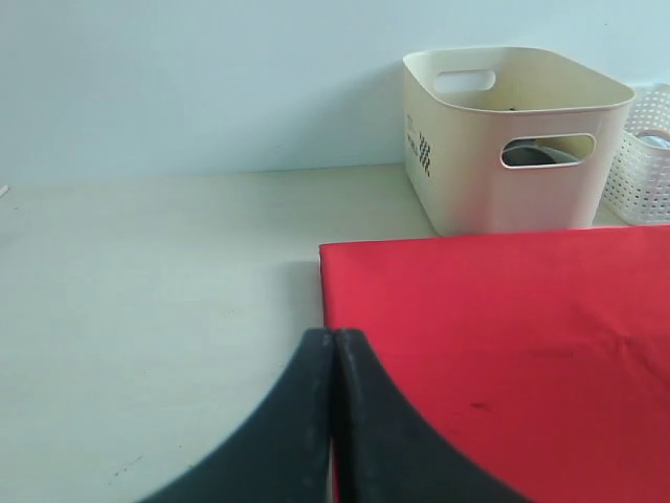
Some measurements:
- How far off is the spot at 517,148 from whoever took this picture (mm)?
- The spot at 517,148 sits about 465 millimeters away.
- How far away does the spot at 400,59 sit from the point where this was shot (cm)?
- About 62.0 centimeters from the camera.
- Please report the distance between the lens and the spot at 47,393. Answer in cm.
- 36.7 centimeters from the camera.
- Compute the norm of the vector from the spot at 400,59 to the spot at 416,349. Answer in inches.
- It comes to 15.4 inches.
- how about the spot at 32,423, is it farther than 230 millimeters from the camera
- Yep
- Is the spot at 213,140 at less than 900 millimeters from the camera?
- Yep
